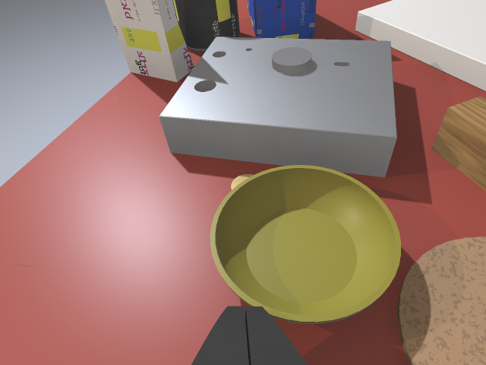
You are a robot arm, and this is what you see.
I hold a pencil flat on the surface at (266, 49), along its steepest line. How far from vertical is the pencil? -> 90°
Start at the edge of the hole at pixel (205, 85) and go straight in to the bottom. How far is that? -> 0.6 centimeters
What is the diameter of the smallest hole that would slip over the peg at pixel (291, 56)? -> 3.0 centimeters
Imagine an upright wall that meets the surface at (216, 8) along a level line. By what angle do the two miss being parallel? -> 0°
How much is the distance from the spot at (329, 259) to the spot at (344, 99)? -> 10.8 centimeters
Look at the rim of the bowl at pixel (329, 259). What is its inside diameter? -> 8.4 centimeters
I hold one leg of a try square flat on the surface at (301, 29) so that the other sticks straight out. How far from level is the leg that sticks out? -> 0°
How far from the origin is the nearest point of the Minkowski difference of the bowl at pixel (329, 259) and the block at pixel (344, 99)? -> 2.3 centimeters
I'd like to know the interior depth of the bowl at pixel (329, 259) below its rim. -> 1.9 centimeters
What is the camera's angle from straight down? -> 44°
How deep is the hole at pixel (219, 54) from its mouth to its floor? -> 0.4 centimeters
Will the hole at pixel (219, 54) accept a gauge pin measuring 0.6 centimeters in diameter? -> Yes
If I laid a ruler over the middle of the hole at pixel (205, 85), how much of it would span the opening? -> 1.6 centimeters
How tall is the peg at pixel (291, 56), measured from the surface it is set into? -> 0.7 centimeters
